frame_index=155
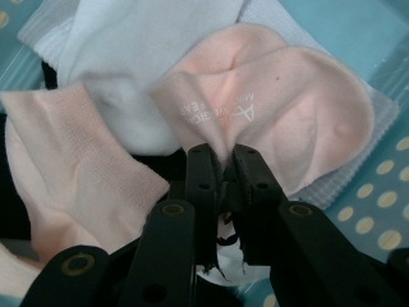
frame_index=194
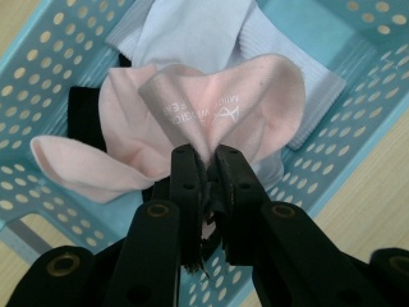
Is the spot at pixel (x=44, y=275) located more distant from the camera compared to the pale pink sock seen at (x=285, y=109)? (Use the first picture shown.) No
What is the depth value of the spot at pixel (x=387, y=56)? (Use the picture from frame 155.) Close to 16 centimeters.
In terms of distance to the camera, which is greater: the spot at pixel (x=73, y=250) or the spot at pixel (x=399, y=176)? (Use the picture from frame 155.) I'd go with the spot at pixel (x=399, y=176).
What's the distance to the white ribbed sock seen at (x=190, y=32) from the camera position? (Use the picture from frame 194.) I'd estimate 21 centimeters.
